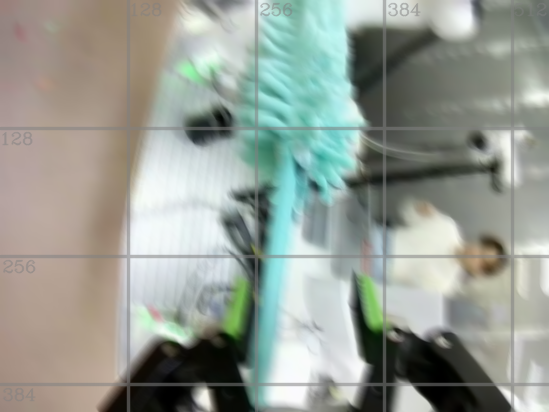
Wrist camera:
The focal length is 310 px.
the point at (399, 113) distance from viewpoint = 262.4 centimeters
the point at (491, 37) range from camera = 209.6 centimeters
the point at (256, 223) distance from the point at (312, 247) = 20.5 centimeters
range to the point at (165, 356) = 8.9 centimeters
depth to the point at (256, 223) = 96.4 centimeters
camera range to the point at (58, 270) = 38.5 centimeters
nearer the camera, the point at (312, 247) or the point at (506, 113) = the point at (312, 247)
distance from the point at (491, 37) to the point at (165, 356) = 334.8 centimeters
